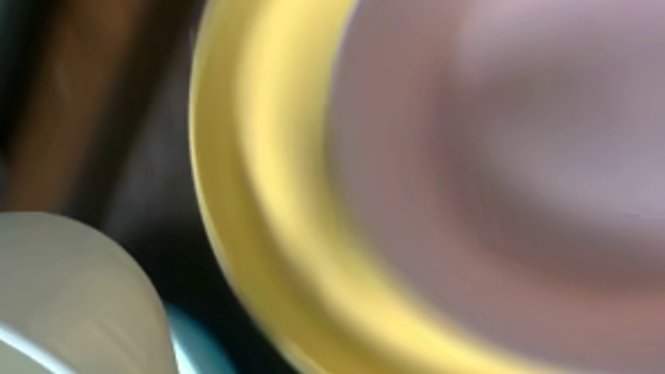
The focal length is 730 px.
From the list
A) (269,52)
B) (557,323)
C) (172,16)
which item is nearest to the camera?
(557,323)

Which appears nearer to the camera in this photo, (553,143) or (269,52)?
(553,143)

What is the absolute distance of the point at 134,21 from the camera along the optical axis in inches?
10.61

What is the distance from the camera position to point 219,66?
0.237 metres

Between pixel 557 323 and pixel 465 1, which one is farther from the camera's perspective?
pixel 465 1

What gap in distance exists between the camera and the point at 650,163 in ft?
0.676

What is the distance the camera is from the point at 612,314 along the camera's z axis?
7.80 inches

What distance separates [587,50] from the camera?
21.0 centimetres

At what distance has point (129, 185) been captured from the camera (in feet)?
0.863

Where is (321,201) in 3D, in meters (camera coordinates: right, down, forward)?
(-0.004, 0.005, 0.228)

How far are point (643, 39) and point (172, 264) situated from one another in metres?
0.156

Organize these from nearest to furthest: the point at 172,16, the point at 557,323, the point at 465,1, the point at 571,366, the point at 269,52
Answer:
the point at 571,366
the point at 557,323
the point at 465,1
the point at 269,52
the point at 172,16

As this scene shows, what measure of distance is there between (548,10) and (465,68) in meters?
0.025

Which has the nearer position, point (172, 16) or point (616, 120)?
point (616, 120)

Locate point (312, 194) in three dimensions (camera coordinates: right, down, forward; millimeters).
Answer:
(-7, 2, 229)

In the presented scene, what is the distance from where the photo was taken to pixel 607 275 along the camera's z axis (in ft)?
0.676

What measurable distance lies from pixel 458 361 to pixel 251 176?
83 mm

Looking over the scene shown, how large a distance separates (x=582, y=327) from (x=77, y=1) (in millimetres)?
214

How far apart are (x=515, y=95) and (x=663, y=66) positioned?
3.5 centimetres

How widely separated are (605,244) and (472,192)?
0.117 feet

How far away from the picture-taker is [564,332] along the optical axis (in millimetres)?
190

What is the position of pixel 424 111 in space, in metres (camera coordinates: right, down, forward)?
(0.025, -0.021, 0.220)

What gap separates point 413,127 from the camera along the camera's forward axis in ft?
0.719
